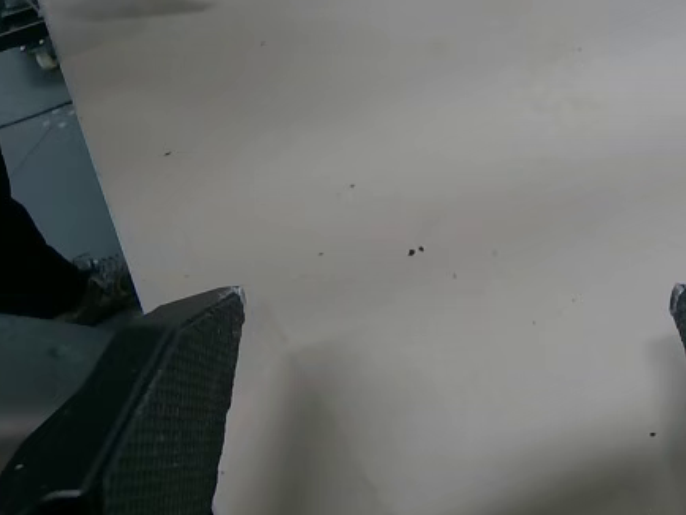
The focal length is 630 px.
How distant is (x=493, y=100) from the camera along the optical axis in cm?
16.8

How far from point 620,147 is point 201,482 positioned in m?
0.125

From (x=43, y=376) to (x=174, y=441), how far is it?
0.340 metres

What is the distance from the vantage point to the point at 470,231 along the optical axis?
14.4 centimetres

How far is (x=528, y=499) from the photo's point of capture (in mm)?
105

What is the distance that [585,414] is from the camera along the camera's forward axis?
0.370 feet

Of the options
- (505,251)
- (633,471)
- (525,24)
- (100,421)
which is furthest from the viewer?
(525,24)

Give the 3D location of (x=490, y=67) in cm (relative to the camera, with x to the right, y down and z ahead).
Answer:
(4.3, -5.5, 17.6)

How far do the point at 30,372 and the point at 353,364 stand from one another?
0.304 meters

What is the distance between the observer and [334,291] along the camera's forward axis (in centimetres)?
14.0

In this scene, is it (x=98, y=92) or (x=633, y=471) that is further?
(x=98, y=92)

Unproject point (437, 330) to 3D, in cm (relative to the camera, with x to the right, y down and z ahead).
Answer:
(2.0, 1.5, 13.0)

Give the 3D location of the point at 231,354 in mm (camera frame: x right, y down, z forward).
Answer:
(-16, 14, 95)

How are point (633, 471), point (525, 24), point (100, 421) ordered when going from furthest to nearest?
point (525, 24), point (633, 471), point (100, 421)

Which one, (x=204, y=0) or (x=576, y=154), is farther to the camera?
(x=204, y=0)

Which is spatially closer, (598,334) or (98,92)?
(598,334)

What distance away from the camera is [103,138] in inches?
7.33

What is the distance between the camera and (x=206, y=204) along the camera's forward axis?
0.162 metres

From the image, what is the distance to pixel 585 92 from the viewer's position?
0.164 meters

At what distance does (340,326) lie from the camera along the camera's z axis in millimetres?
134

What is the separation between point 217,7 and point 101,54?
0.138ft

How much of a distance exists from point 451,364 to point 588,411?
2.7 centimetres
